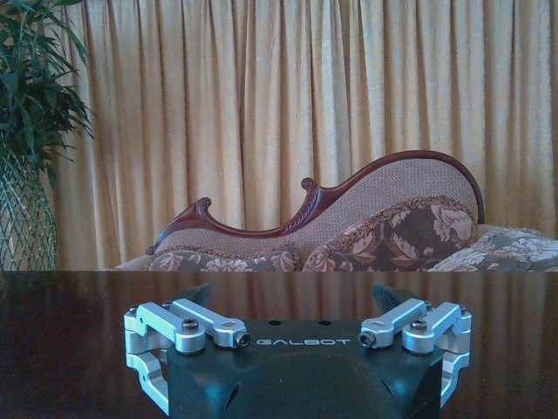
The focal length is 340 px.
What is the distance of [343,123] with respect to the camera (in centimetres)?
217.4

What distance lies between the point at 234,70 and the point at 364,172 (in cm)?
117.0

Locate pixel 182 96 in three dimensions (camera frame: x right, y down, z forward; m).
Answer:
(-0.637, -0.793, 2.339)

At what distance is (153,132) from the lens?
94.03 inches

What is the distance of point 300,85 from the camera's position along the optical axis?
2195 millimetres

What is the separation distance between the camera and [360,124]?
7.157 ft

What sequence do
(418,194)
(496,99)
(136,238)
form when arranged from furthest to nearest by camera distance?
(136,238) > (496,99) > (418,194)

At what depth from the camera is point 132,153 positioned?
7.967 feet

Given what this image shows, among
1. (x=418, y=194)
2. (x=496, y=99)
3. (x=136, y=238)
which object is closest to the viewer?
(x=418, y=194)

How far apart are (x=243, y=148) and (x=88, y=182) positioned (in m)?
1.19

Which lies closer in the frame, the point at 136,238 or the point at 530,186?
the point at 530,186

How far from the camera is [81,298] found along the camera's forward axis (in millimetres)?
479

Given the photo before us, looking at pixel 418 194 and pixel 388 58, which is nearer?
pixel 418 194

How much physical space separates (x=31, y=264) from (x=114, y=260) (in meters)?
0.60

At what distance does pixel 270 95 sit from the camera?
7.357 ft

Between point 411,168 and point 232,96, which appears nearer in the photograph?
point 411,168

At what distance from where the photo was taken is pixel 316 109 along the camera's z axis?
2.19 metres

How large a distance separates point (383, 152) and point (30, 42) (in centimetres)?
210.3

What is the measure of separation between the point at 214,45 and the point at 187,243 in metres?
1.38

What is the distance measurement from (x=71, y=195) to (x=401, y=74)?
2449mm

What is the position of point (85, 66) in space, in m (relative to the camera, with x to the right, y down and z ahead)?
(-1.346, -1.030, 2.402)

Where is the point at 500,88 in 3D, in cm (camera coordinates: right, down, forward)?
(134.9, -73.7, 202.5)

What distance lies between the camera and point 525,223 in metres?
2.06
